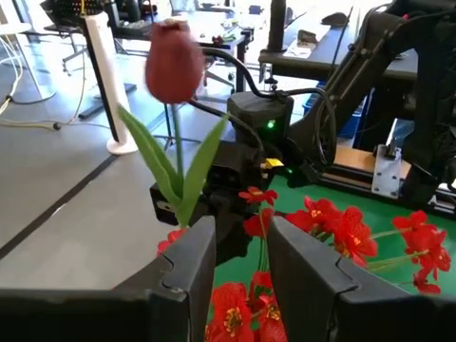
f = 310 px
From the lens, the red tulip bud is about 16.1 cm away.
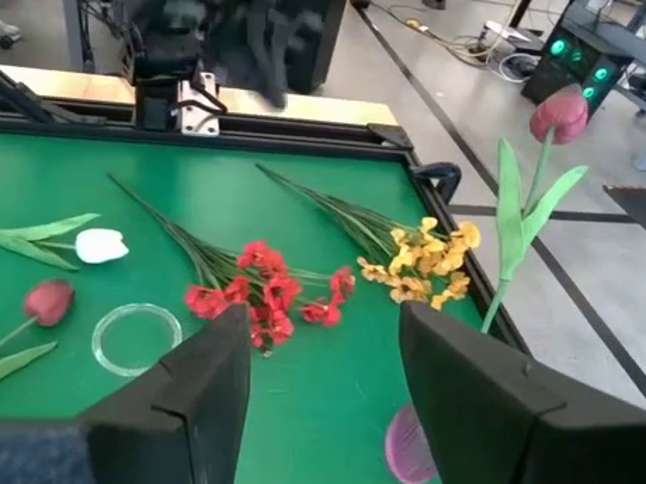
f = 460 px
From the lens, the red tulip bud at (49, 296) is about 39.2 cm away.
